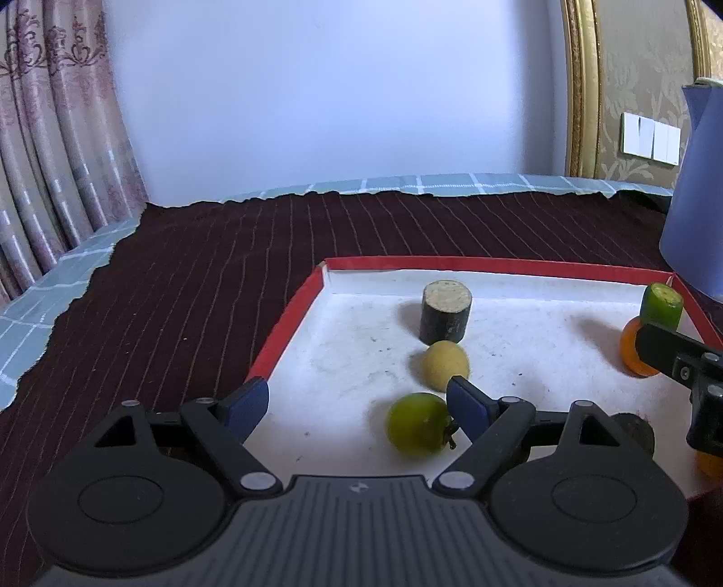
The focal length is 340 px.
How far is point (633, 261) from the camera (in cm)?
27.1
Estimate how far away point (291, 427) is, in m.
0.184
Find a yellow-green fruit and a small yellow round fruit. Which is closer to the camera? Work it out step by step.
Yellow-green fruit: pixel (418, 421), depth: about 14.2 cm
Small yellow round fruit: pixel (445, 359), depth: about 18.5 cm
Comparison: 14.2 < 18.5
Closer to the camera: yellow-green fruit
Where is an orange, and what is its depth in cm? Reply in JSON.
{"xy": [628, 353], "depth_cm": 16.7}
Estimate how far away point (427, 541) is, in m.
0.044
